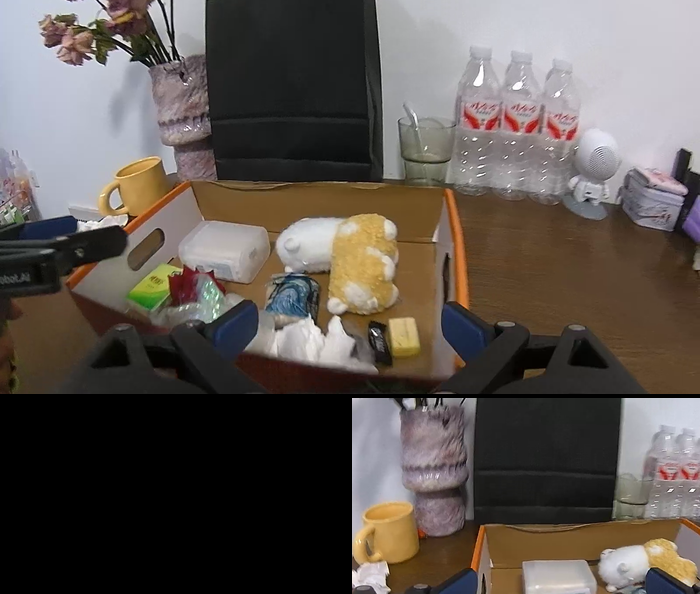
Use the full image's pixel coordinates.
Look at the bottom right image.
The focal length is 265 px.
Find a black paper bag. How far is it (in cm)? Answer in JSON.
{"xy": [548, 438], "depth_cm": 43.9}
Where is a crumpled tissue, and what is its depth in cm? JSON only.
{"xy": [356, 578], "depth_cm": 28.2}
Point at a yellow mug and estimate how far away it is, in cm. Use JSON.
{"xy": [386, 532], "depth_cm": 34.4}
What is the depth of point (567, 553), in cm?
39.5
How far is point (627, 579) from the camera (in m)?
0.333
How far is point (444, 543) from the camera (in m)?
0.449
